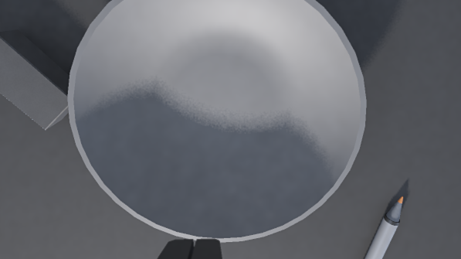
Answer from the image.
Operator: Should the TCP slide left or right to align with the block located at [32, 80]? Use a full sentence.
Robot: Measured against the claw, the block located at [32, 80] lies left.
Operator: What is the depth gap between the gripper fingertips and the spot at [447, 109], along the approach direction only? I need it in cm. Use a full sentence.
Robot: Along where the gripper points, the separation between its tips and the spot at [447, 109] is 10.9 centimetres.
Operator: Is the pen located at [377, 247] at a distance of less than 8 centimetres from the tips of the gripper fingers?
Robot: No.
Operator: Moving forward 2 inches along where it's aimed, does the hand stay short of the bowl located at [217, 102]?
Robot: Yes.
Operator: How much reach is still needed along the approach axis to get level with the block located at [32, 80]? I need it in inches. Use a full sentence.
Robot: The block located at [32, 80] lies ahead of the gripper tips, along the gripper axis, by 3.7 inches.
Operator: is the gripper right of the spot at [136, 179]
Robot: Yes.
